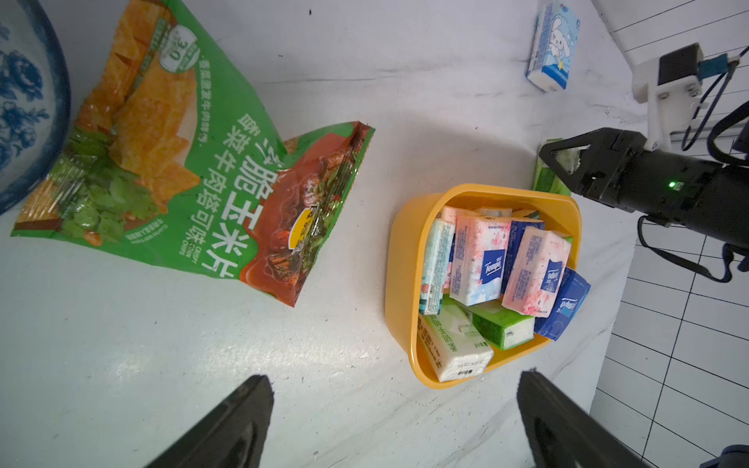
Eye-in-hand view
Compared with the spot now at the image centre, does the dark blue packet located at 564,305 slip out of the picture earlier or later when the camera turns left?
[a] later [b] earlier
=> b
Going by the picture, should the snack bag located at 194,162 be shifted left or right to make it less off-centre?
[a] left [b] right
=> b
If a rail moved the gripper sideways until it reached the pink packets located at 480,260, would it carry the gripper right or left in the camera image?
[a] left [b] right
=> b
